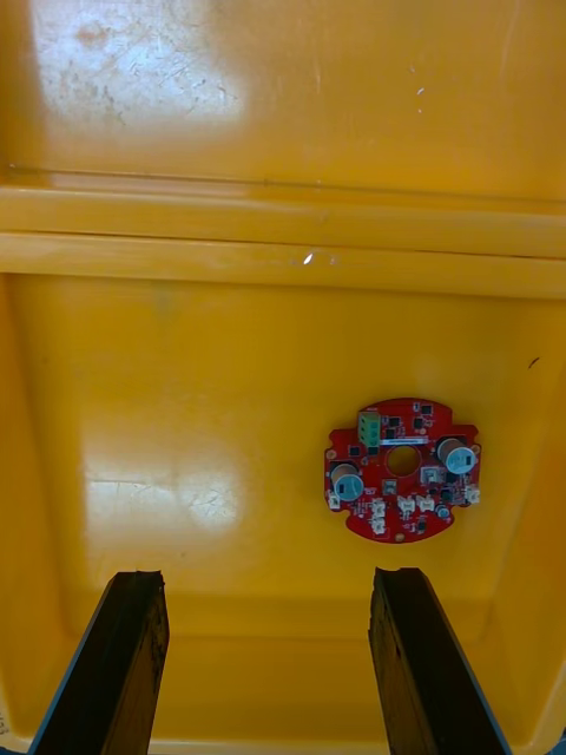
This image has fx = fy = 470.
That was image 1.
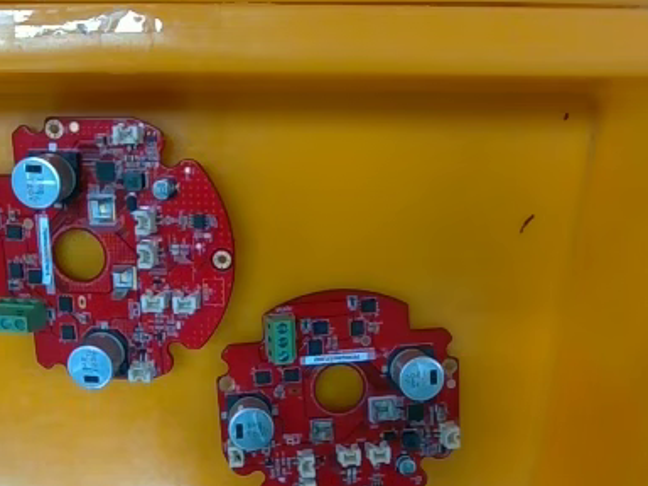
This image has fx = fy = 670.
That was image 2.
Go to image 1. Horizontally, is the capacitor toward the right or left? right
